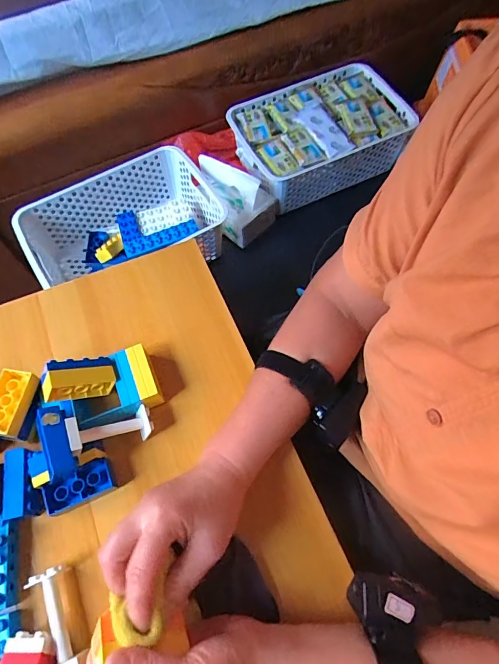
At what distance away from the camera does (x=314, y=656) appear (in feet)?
1.005

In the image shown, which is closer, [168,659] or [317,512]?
[168,659]

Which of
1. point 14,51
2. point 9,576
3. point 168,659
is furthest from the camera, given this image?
point 14,51

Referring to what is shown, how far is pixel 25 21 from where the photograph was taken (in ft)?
2.143

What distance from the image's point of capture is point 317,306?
428mm

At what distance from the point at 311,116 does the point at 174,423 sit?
62.5cm

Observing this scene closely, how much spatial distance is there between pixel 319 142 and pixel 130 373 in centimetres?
56.2

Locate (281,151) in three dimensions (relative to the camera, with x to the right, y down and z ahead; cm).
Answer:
(5.9, -33.2, 74.9)

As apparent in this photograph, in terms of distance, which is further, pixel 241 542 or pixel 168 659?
pixel 241 542

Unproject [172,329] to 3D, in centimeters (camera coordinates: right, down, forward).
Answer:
(-9.5, -0.2, 49.7)

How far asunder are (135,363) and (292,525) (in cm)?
23.3

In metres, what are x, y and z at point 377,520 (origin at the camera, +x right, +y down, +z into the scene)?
(0.136, 0.200, 0.431)

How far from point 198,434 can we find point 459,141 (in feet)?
1.123

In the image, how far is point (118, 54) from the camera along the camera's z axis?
2.371 ft

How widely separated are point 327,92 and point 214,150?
254 millimetres

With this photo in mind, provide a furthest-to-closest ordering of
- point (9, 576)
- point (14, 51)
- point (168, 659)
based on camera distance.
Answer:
point (14, 51), point (9, 576), point (168, 659)

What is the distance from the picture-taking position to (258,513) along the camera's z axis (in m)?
0.400

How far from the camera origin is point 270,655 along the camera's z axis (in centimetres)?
29.9

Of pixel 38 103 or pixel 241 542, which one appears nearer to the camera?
pixel 241 542

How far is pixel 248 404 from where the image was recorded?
0.401m

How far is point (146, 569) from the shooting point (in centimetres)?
29.6

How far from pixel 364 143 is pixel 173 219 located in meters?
0.377

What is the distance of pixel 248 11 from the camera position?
0.755m
